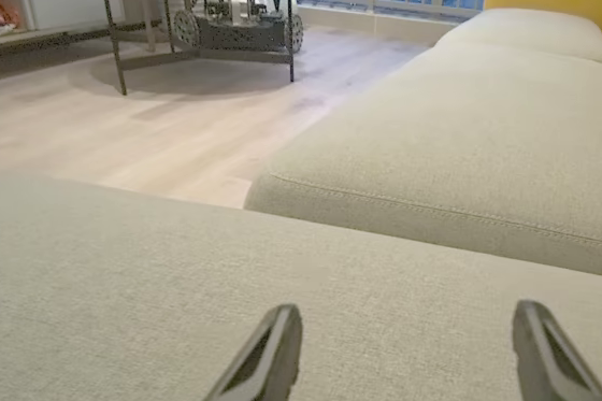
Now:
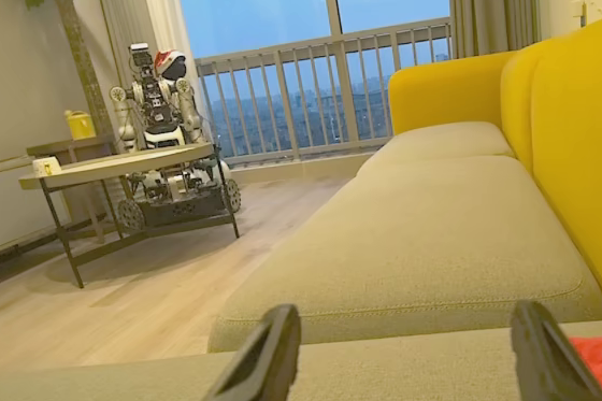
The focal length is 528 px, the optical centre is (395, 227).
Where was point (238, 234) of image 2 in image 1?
[293, 78]
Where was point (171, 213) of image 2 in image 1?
[228, 37]
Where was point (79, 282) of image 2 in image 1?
[122, 88]
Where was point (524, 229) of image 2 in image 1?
out of view
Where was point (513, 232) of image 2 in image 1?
out of view
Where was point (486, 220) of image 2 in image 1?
[576, 136]
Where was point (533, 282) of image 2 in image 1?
out of view
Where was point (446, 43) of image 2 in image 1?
out of view
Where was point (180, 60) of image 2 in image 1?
out of view
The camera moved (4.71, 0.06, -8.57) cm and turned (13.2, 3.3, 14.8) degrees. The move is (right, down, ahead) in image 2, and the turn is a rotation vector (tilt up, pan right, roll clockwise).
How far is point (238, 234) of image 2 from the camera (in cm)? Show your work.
In image 1: (293, 78)
Lens distortion: small
With the camera's turn undone = (293, 78) rotated by (-13.2, -3.3, -14.8) degrees = (246, 235)
Disparity in x = 246 - 238 = 8 px, too small to triangulate
Estimated depth ≈ 228.4 cm
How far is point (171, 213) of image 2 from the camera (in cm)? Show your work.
In image 1: (228, 37)
Lens distortion: small
With the camera's turn undone = (228, 37) rotated by (-13.2, -3.3, -14.8) degrees = (175, 213)
Disparity in x = 175 - 171 = 4 px, too small to triangulate
Estimated depth ≈ 253.3 cm
